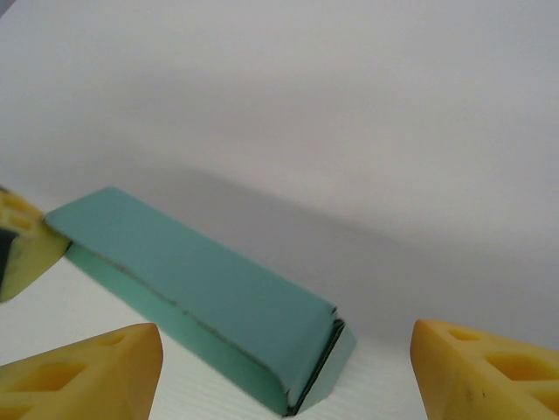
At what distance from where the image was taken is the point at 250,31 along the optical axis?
385 mm

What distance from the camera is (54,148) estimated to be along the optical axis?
366 mm

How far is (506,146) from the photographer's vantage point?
0.26 metres

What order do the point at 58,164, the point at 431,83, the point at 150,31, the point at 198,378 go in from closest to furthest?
the point at 198,378, the point at 431,83, the point at 58,164, the point at 150,31

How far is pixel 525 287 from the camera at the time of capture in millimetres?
216

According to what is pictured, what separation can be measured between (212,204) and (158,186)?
0.06 m

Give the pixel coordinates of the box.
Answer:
(192,280)

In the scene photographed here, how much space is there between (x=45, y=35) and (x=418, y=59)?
495 millimetres

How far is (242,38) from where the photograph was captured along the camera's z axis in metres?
0.38

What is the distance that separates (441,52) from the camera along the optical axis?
314mm

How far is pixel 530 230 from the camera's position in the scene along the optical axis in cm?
23.0

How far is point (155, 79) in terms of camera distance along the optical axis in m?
0.38

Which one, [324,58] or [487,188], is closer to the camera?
[487,188]

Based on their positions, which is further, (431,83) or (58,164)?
(58,164)

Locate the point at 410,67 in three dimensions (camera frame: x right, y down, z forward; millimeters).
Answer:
(120, -131, 314)

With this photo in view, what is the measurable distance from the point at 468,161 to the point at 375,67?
0.13 metres

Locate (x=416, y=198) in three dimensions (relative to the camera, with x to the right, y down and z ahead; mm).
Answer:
(102, -8, 258)

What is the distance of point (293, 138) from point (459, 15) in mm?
209
